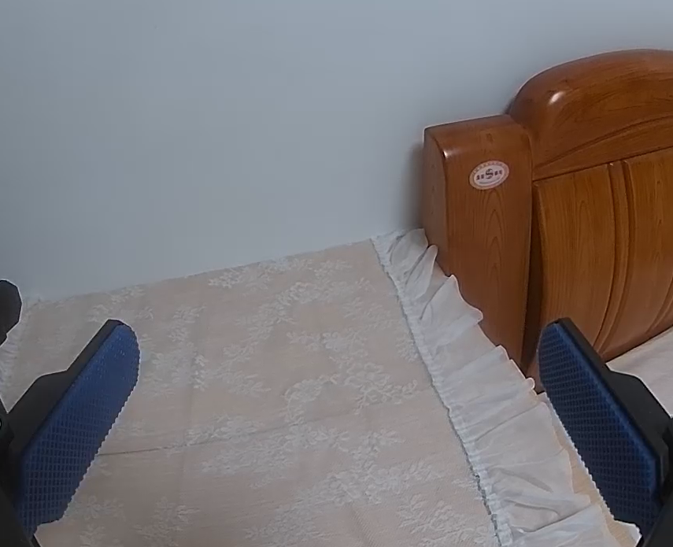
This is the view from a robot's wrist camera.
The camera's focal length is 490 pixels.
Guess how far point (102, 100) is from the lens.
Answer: ~51.9 centimeters
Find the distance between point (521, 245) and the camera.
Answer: ~67.2 centimeters
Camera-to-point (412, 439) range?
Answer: ~48.5 centimeters
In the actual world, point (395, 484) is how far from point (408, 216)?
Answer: ~42.3 centimeters
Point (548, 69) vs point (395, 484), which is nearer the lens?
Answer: point (395, 484)
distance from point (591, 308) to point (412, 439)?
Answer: ~43.1 centimeters
